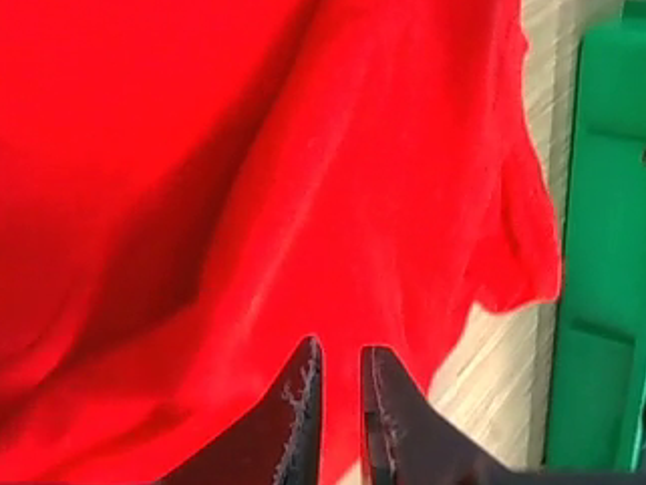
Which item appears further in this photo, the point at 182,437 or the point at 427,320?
the point at 427,320

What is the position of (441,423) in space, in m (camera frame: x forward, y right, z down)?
(0.101, 0.015, 0.023)

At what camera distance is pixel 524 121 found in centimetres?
34.5

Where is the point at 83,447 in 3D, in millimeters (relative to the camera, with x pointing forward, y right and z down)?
(164, -49, 42)

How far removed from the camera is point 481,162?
0.271 meters

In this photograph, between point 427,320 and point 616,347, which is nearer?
point 427,320

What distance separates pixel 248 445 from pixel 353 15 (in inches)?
5.80

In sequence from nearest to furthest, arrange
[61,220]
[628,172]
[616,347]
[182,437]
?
[61,220] → [182,437] → [628,172] → [616,347]

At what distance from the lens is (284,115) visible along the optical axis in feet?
0.649

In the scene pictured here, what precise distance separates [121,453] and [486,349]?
0.253 meters

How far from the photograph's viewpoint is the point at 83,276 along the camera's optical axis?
16.8 cm

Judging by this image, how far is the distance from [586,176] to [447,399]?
150 mm

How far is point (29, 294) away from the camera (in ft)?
0.515

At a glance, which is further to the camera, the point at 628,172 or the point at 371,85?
the point at 628,172

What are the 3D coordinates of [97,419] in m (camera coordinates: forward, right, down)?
(0.161, -0.046, 0.036)

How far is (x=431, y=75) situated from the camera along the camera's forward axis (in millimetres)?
248

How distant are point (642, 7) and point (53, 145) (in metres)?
0.340

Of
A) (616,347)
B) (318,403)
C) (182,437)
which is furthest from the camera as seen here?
(616,347)

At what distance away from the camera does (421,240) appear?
0.264 meters

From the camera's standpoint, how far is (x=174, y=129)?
7.07 inches

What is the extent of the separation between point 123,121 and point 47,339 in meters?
0.047

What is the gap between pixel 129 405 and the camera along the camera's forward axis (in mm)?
165
